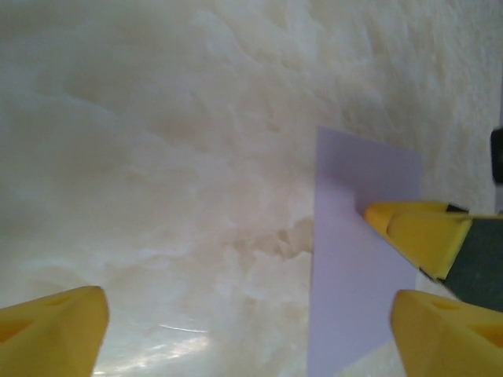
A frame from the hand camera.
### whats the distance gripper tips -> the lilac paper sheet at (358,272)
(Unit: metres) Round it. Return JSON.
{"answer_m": 0.20}

